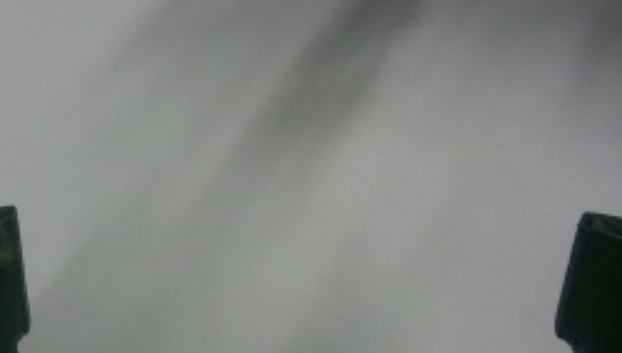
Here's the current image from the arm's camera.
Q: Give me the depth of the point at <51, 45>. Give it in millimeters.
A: 265
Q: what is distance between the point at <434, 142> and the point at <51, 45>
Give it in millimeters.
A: 194
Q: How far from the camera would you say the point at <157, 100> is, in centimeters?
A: 25.2
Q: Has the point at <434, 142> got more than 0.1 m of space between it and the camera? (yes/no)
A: yes
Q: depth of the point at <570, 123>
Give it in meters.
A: 0.267
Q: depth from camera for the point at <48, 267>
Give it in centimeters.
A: 20.1
